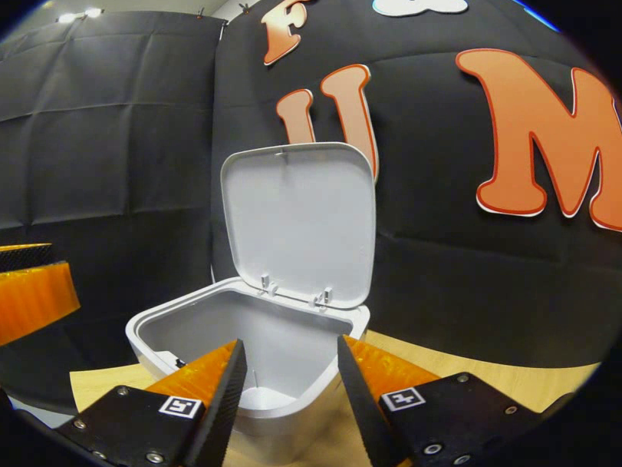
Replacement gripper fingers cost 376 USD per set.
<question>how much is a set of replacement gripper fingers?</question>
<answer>A set costs 376 USD.</answer>
<question>Is the bin at pixel (149, 331) in excess of 16 in from the lens?</question>
<answer>No.</answer>
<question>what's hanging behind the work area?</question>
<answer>A black sheet-like backdrop with visible creases hangs behind it.</answer>
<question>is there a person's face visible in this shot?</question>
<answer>No, none visible.</answer>
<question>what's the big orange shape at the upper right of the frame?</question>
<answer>It's a cutout of the letter M.</answer>
